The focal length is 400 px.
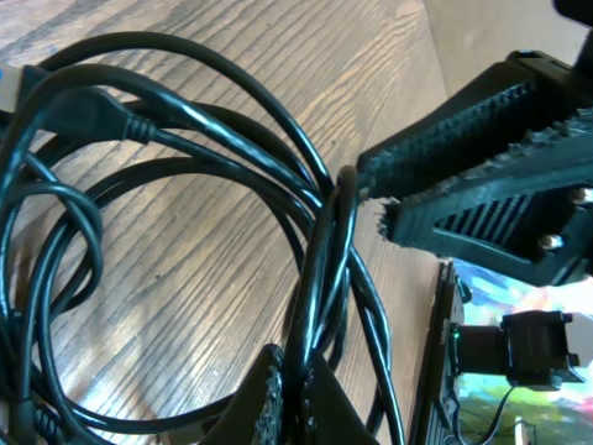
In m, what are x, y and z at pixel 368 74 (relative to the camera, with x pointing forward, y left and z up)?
(0.472, -0.085, 0.174)

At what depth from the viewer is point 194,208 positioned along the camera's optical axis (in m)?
0.218

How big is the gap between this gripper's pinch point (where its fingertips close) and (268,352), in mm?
12

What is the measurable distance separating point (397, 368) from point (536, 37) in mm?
699

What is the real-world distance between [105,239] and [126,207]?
0.018 metres

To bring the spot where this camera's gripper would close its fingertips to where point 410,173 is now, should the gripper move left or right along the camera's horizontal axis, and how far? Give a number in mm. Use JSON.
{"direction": "right", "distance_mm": 44}

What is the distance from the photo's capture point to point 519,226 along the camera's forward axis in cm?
14.3

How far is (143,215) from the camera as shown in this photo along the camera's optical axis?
0.622 ft

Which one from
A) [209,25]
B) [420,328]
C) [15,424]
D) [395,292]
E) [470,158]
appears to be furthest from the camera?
[420,328]

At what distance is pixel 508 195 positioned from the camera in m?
0.128

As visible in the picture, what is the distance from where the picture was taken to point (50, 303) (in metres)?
0.140

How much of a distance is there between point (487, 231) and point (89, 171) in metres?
0.159

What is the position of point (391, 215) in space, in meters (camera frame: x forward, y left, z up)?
(0.130, -0.030, 0.002)

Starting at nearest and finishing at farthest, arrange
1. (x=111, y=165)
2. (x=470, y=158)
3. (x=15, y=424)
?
(x=15, y=424)
(x=470, y=158)
(x=111, y=165)

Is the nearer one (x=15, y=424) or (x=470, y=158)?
(x=15, y=424)

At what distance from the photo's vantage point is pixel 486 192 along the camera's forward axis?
0.126 meters

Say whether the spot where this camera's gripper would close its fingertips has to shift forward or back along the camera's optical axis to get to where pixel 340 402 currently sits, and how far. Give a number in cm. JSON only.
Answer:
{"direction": "back", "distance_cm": 3.0}

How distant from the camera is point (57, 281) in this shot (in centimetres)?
15.3

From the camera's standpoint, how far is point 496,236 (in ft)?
0.469

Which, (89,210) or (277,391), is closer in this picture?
(277,391)

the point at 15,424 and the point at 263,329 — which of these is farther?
the point at 263,329

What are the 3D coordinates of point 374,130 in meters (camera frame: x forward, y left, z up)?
(0.466, -0.091, 0.107)

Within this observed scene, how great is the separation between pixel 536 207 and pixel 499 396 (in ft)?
1.481

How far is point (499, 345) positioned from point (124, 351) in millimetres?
460

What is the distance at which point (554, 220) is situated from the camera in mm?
140

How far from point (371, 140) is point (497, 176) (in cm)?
34.1

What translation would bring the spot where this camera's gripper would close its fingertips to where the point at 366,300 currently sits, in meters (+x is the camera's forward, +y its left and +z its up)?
(0.032, -0.023, 0.009)
